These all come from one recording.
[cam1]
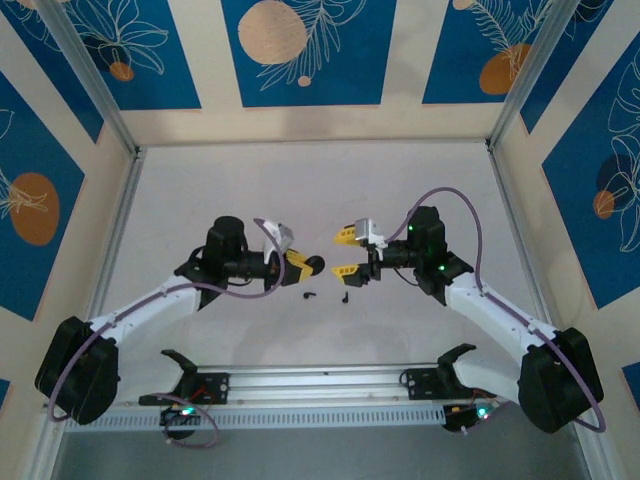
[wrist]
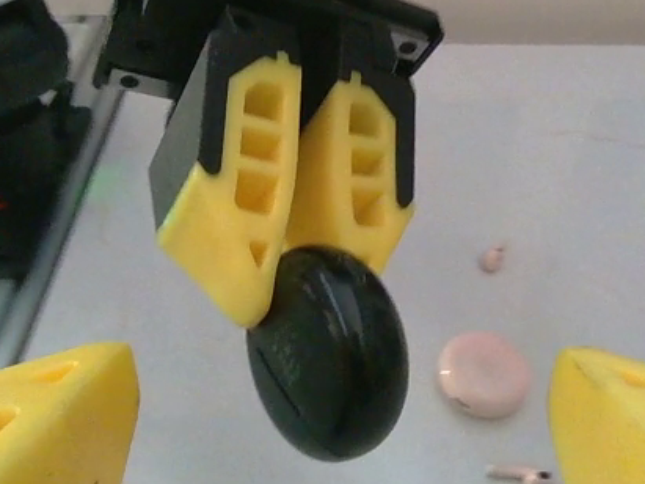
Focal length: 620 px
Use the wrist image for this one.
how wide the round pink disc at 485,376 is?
Approximately 2.0 in
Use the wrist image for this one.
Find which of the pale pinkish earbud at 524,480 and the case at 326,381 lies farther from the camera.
The pale pinkish earbud
